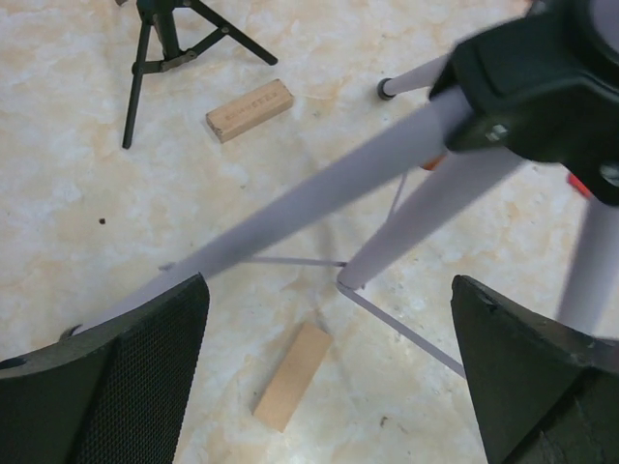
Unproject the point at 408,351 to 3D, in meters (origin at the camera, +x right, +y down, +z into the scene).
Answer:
(0.080, 0.096, 0.331)

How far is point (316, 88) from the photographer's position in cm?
39.8

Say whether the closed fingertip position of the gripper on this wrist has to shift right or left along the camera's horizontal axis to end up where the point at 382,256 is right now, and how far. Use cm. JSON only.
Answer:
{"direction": "right", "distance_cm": 3.1}

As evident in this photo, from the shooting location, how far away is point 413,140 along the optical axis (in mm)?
101

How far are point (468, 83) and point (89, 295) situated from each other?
12.20 inches

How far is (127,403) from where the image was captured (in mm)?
90

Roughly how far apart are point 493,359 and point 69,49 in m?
0.420

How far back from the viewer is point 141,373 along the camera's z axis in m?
0.097

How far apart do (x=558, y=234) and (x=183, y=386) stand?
14.97 inches

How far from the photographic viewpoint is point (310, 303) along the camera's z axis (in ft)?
1.091

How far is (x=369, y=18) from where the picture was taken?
1.429 feet

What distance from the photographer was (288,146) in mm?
374

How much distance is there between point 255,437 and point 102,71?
33.0cm

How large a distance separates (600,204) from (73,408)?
125 mm

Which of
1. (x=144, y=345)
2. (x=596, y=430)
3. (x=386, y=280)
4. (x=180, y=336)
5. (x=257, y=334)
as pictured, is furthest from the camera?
(x=386, y=280)

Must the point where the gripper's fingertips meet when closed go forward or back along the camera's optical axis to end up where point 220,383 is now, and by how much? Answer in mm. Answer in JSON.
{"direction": "forward", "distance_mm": 157}

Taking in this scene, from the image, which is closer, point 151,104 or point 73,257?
point 73,257

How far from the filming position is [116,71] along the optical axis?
375 mm

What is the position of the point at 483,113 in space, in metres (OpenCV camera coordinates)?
(0.035, -0.024, 0.083)

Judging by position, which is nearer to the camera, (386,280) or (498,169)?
(498,169)

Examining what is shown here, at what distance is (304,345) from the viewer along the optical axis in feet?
1.018

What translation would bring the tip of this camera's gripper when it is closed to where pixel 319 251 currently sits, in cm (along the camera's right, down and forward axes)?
(0.1, -0.3, 19.8)

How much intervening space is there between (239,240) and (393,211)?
0.783ft

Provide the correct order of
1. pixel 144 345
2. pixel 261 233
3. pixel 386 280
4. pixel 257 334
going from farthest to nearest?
pixel 386 280
pixel 257 334
pixel 261 233
pixel 144 345

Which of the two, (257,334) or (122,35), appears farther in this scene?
(122,35)

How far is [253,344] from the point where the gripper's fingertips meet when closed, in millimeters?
187

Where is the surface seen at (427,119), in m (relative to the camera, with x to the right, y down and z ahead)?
(0.028, -0.027, 0.097)
